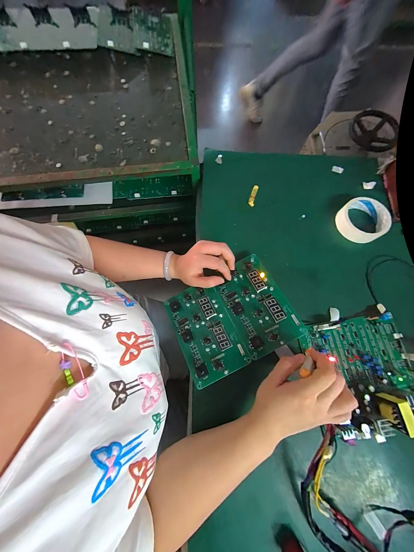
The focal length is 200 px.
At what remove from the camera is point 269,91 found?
1324 millimetres

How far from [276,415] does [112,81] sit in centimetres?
78.5

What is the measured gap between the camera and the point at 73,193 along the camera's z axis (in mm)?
492

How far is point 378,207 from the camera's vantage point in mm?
399

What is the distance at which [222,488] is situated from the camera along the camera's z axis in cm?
26.4

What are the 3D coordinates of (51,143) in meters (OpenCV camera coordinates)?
(-0.353, -0.300, 0.445)

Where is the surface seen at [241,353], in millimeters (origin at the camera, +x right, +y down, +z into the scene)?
(56, 129, 325)

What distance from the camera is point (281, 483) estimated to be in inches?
11.95

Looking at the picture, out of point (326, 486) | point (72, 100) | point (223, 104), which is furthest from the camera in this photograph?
point (223, 104)

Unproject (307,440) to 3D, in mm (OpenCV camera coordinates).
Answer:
(162, 265, 316)

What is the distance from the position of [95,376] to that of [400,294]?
0.528 meters

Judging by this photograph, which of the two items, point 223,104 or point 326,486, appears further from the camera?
point 223,104

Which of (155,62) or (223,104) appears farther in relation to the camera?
(223,104)

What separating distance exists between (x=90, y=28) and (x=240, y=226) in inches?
28.31

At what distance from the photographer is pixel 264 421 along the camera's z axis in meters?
0.251

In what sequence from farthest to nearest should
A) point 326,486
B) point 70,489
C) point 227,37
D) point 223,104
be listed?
point 227,37 > point 223,104 > point 326,486 > point 70,489

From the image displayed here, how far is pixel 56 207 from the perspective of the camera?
0.530 m

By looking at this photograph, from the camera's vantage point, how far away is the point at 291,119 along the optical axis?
147.9 cm

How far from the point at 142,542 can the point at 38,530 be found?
0.150 metres

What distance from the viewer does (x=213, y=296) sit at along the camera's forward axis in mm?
372

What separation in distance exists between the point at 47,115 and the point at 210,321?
61.2 cm

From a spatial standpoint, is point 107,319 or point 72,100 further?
point 72,100

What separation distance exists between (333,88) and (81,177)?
142.6cm
